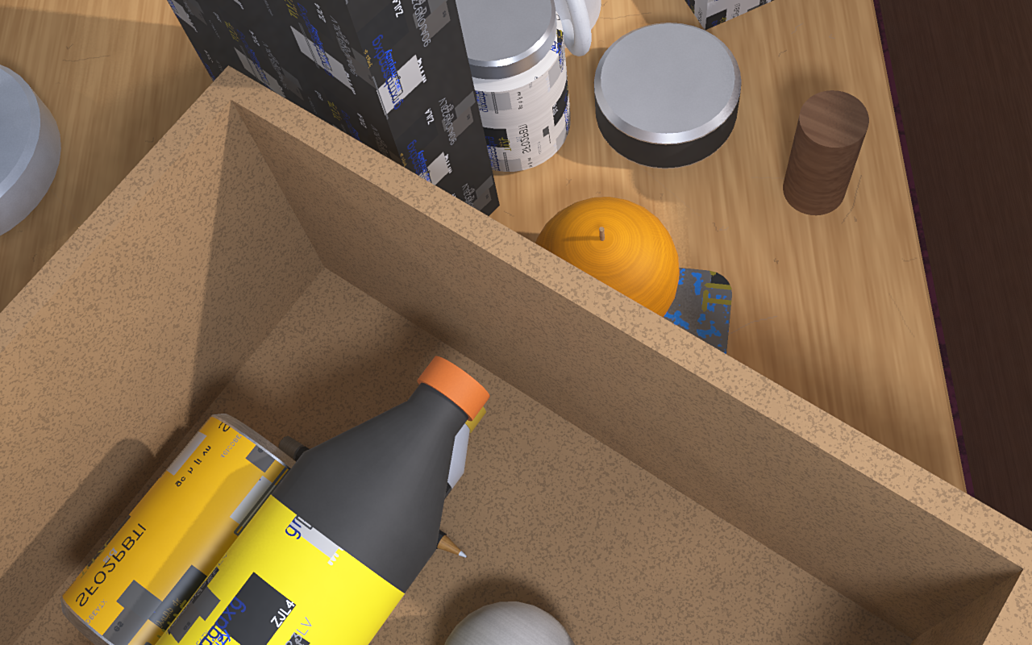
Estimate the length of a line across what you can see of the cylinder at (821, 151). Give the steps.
True span: about 3.5 cm
Endpoints: (794, 142), (856, 163)
Apparent span = sqrt((856 - 794)^2 + (163 - 142)^2) = 65 px
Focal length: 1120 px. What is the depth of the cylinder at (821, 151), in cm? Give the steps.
Distance = focal length * true span / apparent span = 1120 * 3.5 / 65 = 60.3 cm
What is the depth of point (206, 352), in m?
0.592
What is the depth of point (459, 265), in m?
0.495
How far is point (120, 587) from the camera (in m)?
0.474
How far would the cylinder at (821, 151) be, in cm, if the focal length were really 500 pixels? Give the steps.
Distance = focal length * true span / apparent span = 500 * 3.5 / 65 = 26.9 cm
